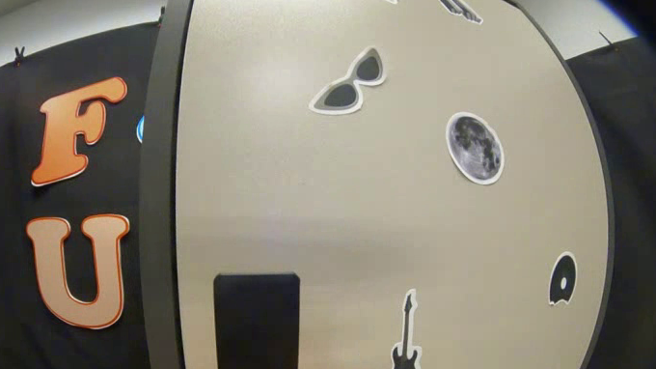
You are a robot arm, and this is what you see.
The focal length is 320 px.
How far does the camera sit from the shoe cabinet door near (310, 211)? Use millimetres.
148 mm.

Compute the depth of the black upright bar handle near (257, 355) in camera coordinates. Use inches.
Its depth is about 3.8 in.

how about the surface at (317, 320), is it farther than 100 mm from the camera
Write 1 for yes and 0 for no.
1

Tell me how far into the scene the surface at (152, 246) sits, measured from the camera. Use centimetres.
It's 12.5 cm away.

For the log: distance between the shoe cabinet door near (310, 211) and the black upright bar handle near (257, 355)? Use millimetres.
It's about 78 mm.

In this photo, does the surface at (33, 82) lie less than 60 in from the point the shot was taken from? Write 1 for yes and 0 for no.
1

